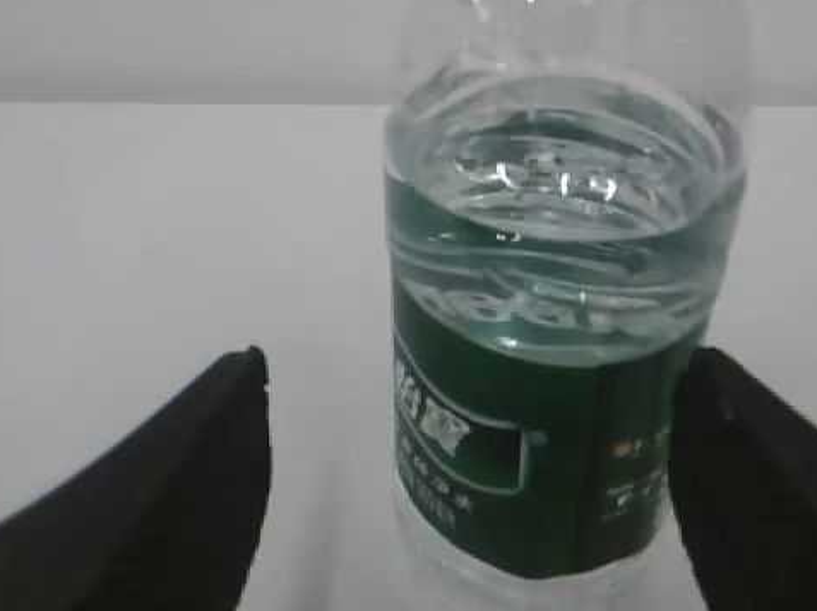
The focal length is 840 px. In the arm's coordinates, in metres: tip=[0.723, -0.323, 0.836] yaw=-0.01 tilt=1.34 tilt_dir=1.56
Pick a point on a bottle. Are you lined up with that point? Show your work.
Bottle: at (564, 327)
Going straight down, the gripper lands: below the image
Gap right in the image: about 0.015 m
Gap up in the image: about 0.009 m
Image right, in the arm's axes = (cos(yaw), sin(yaw)) = (cos(-0.01), sin(-0.01)) = (1.000, -0.010)
Image up, in the arm's axes = (-sin(yaw), cos(yaw)) = (0.010, 1.000)
Move = gap right * image right + gap up * image up = 0.015 * (1.000, -0.010) + 0.009 * (0.010, 1.000) = (0.015, 0.009) m
Target = tip + move = (0.723, -0.323) + (0.015, 0.009) = (0.738, -0.314) m
Length of the move = sqrt(0.015^2 + 0.009^2) = 0.017 m
Lined up (within 0.02 m)? 0.017 < 0.02, so yes
